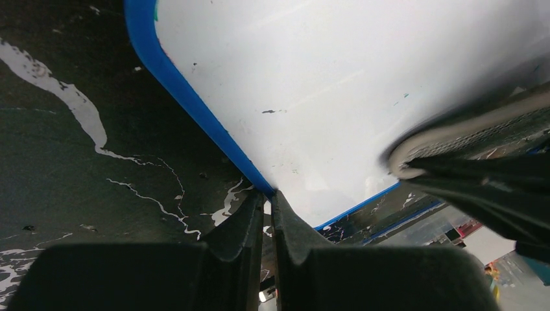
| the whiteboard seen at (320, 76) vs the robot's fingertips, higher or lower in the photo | higher |
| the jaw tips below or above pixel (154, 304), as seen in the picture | above |
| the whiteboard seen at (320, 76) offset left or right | 2 centimetres to the right |
